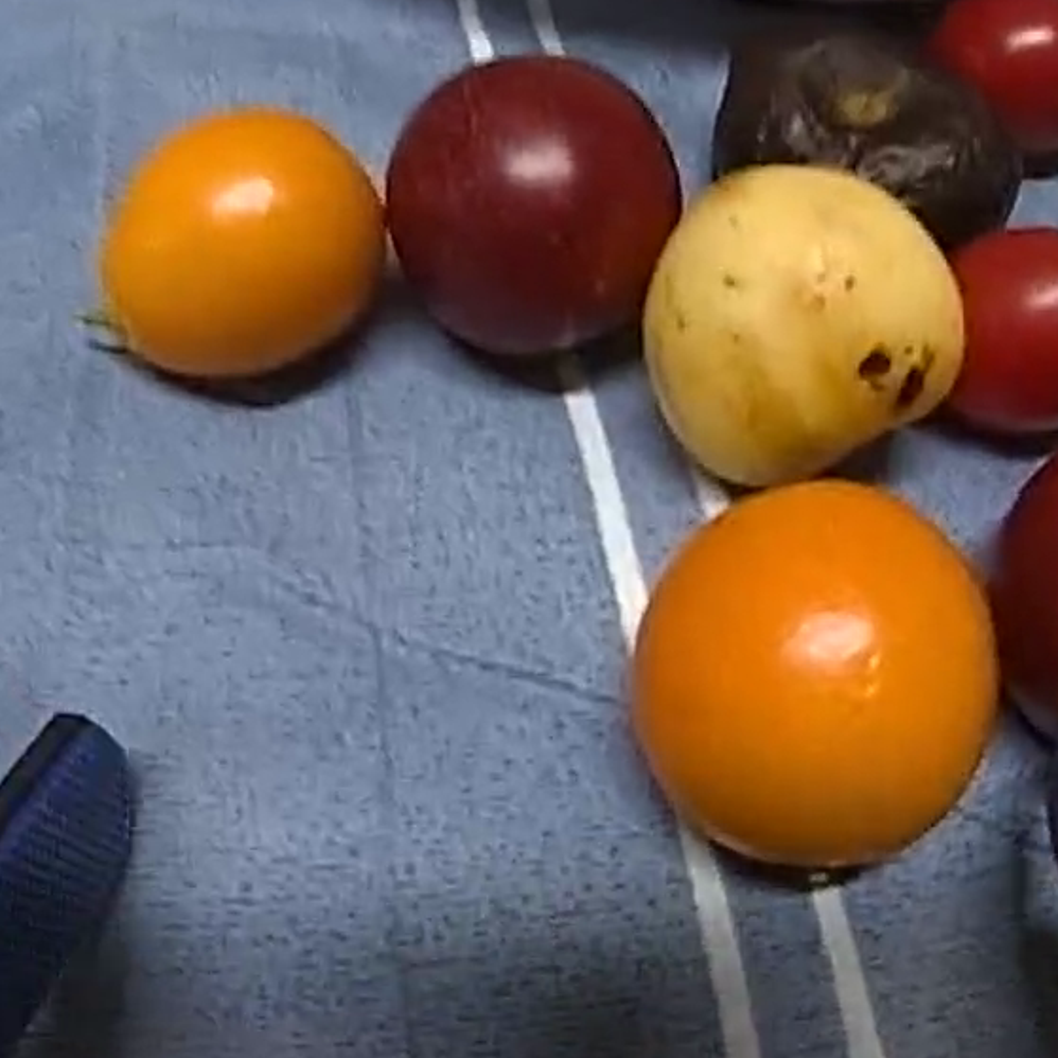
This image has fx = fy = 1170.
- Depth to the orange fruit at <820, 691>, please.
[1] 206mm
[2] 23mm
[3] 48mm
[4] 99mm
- [4]
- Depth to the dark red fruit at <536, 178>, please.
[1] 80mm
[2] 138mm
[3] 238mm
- [2]
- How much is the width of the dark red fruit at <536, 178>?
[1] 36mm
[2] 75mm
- [1]
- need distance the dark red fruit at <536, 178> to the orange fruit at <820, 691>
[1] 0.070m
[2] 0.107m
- [1]
